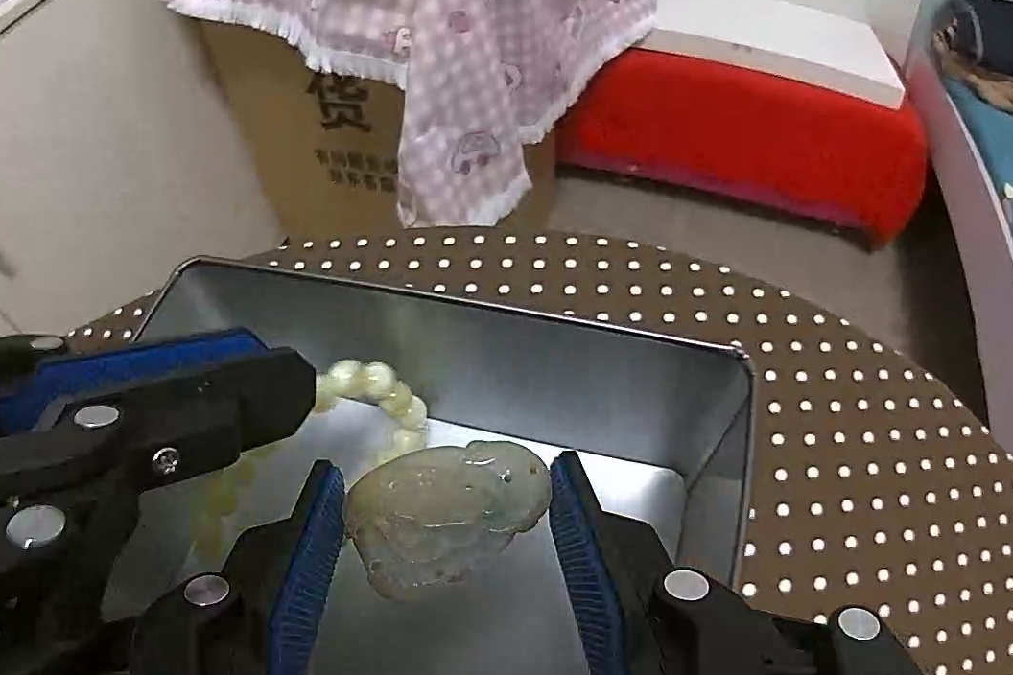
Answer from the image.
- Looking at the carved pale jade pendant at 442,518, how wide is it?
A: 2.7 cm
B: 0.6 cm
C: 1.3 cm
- A
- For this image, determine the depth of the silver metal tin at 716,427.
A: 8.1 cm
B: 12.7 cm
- B
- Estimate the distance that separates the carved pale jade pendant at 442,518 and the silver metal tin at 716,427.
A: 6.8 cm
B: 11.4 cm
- A
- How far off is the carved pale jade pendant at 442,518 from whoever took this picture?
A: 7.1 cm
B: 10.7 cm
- B
